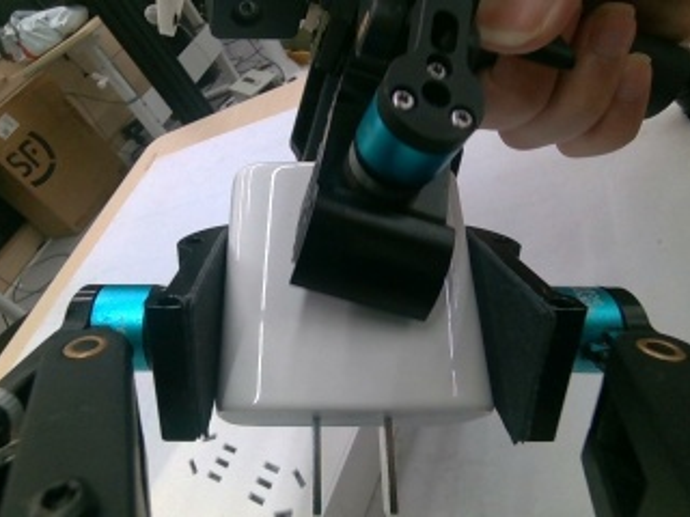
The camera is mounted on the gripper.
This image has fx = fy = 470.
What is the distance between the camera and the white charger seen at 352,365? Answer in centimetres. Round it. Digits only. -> 9
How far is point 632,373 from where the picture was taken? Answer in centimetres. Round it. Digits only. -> 7
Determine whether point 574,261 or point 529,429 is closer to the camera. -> point 529,429
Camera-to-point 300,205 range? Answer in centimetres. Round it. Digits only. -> 10
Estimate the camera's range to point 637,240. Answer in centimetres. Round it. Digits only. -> 22
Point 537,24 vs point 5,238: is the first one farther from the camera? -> no
